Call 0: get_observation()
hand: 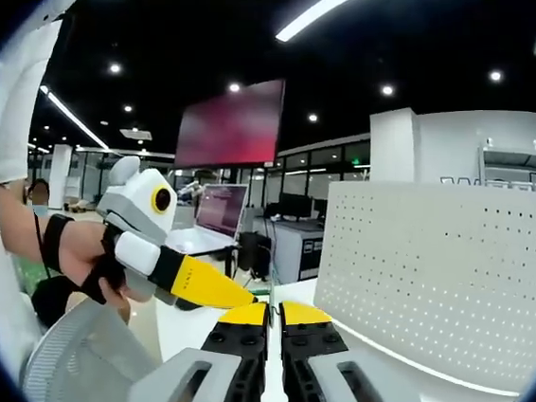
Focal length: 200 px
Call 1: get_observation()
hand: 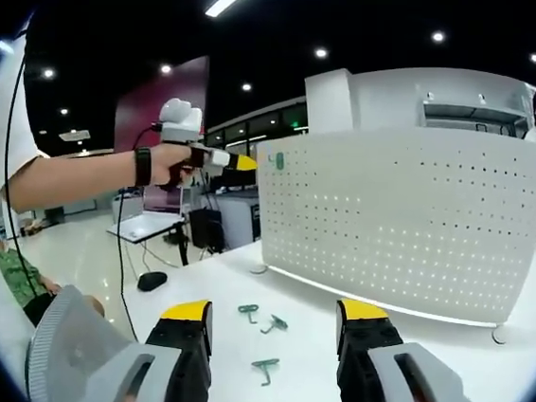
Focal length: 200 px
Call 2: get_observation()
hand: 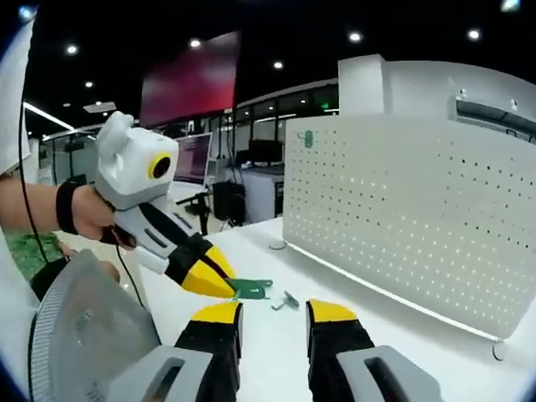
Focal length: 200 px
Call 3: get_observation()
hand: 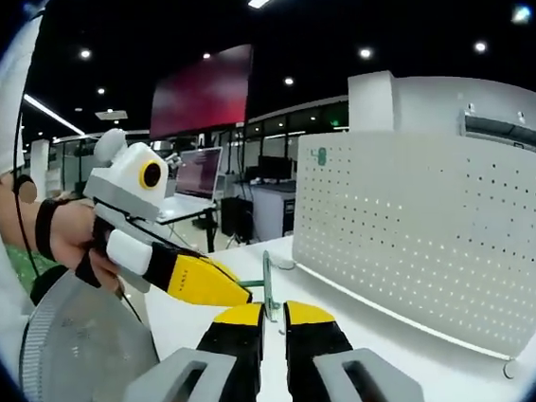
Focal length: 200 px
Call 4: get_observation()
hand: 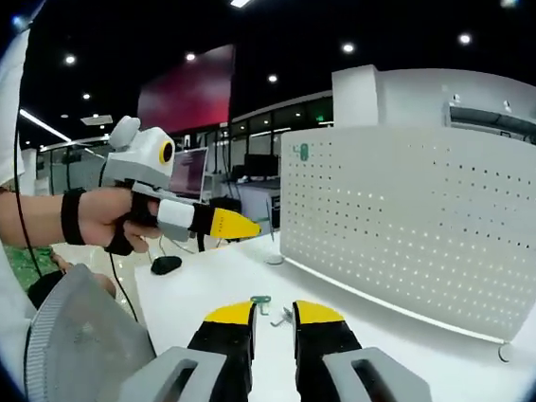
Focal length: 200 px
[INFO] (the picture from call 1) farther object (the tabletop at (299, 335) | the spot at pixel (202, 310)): The tabletop at (299, 335)
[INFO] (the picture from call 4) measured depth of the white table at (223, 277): 48.2 centimeters
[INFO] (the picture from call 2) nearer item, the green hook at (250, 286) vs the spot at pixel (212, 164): The green hook at (250, 286)
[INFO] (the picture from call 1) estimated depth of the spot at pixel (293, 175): 48.1 centimeters
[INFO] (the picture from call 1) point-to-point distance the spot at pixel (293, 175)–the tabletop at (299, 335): 35.5 centimeters
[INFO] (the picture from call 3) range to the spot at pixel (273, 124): 476.8 centimeters
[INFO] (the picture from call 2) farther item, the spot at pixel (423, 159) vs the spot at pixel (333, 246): The spot at pixel (333, 246)
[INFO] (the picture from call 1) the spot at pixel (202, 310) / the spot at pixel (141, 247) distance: 340.7 centimeters
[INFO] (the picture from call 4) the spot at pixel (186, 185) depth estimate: 84.6 centimeters
